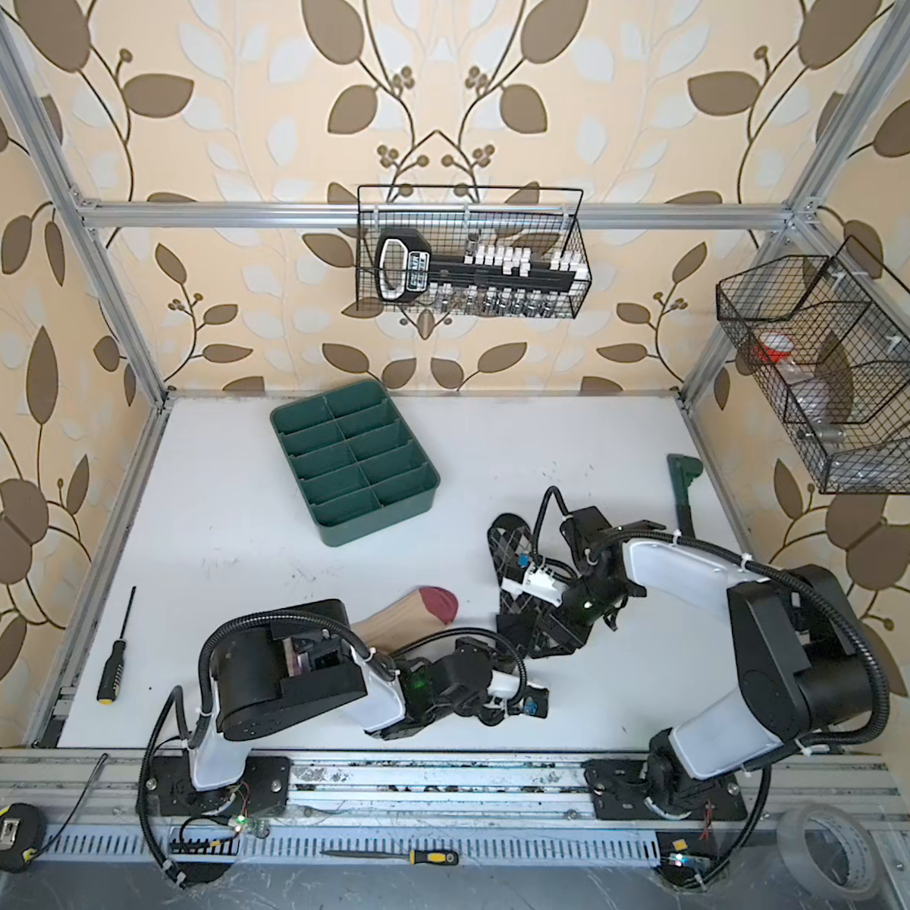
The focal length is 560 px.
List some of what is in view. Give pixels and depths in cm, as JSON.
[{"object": "red capped jar", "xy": [774, 346], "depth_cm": 82.1}, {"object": "black socket set holder", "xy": [406, 267], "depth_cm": 84.9}, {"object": "black yellow tape measure", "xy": [8, 839], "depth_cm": 68.8}, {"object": "black yellow screwdriver", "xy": [112, 673], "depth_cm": 83.3}, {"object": "clear tape roll", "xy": [828, 848], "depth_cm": 71.1}, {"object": "beige maroon striped sock", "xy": [422, 611], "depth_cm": 90.1}]
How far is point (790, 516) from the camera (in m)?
0.964
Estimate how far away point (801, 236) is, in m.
0.920
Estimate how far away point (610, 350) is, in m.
1.171
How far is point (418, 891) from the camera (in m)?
0.685
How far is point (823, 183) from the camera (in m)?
0.871
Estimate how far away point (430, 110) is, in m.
0.825
